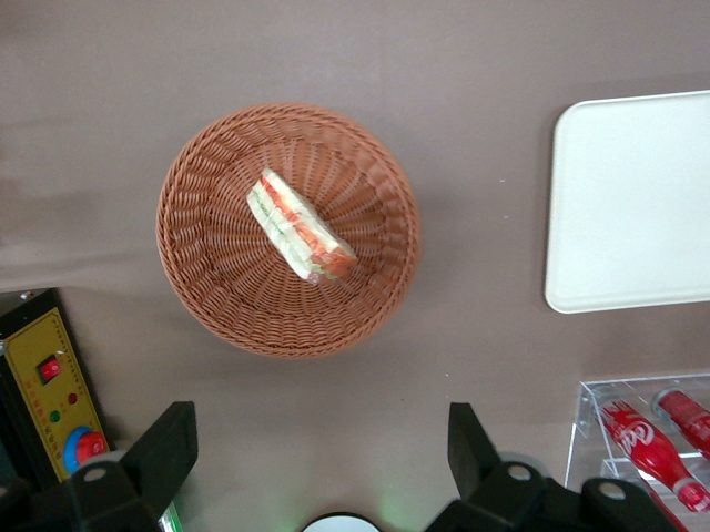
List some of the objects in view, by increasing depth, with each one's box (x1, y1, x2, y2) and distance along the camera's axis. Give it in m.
wrapped sandwich: [247, 168, 356, 284]; 0.421 m
yellow black control box: [0, 289, 109, 489]; 0.503 m
red soda bottle: [599, 397, 710, 512]; 0.522 m
white tray: [546, 91, 710, 313]; 0.529 m
brown wicker basket: [156, 103, 420, 358]; 0.538 m
red soda bottle: [652, 388, 710, 460]; 0.576 m

